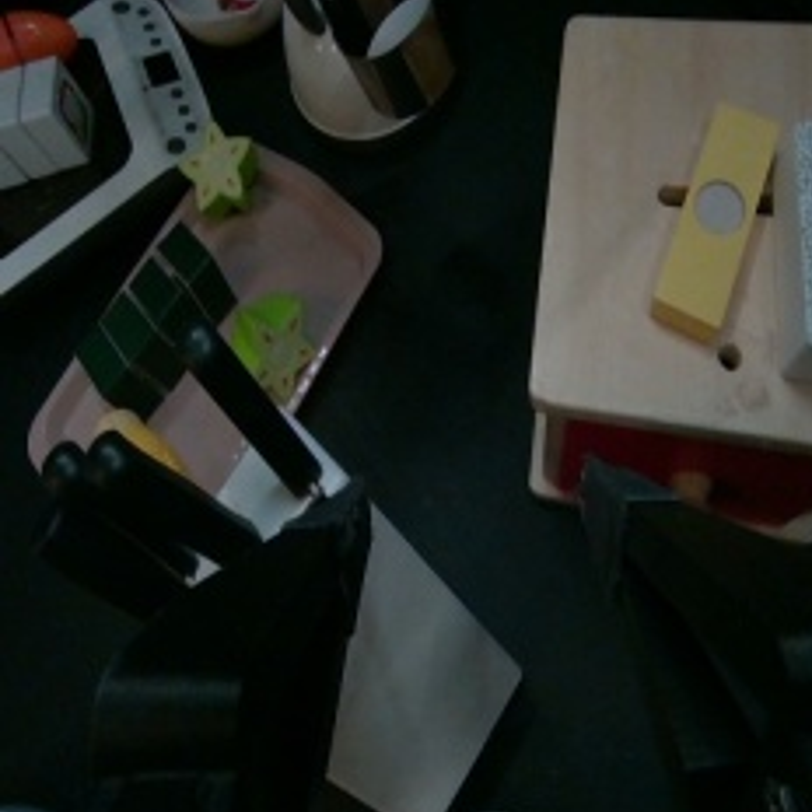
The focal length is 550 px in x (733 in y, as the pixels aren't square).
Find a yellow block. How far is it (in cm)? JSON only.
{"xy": [701, 267], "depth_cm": 19.5}
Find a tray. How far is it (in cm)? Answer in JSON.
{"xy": [295, 236], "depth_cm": 37.0}
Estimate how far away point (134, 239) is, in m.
0.39
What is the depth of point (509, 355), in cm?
33.1
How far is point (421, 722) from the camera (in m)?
0.23
